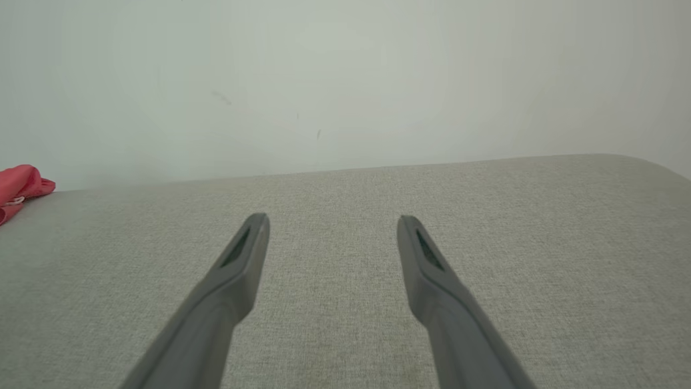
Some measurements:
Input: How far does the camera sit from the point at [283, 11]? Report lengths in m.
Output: 0.503 metres
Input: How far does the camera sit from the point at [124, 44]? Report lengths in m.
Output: 0.541 metres
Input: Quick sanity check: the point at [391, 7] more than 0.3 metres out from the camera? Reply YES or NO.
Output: YES
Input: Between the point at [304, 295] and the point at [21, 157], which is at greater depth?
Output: the point at [21, 157]
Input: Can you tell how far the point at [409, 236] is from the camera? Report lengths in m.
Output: 0.095 metres
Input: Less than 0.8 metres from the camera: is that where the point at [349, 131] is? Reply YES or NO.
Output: YES
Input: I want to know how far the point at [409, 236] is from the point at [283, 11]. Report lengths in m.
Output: 0.517 metres
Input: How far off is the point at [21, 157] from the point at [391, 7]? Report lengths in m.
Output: 0.814 metres
